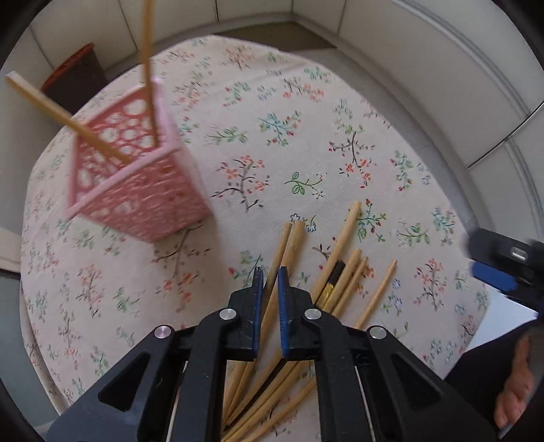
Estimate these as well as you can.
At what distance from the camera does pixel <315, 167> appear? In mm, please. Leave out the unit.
195

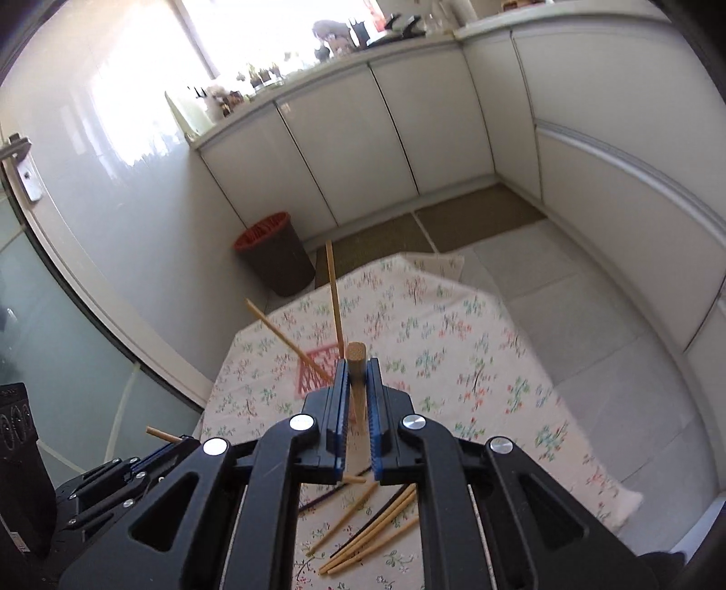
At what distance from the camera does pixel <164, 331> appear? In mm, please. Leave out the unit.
620

